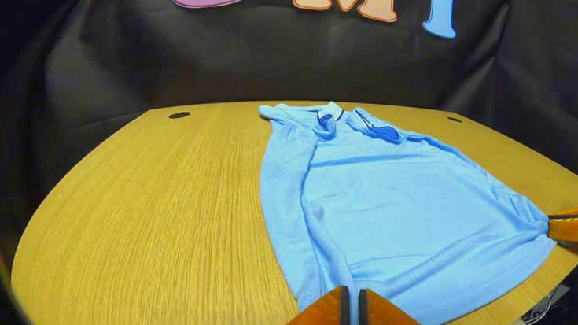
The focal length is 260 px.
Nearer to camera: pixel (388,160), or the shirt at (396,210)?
the shirt at (396,210)
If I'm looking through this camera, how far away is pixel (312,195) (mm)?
258 mm
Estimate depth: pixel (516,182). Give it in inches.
11.3 in
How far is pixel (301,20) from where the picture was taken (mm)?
636 mm
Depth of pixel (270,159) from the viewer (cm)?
33.1 cm
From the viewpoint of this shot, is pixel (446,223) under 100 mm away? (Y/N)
N
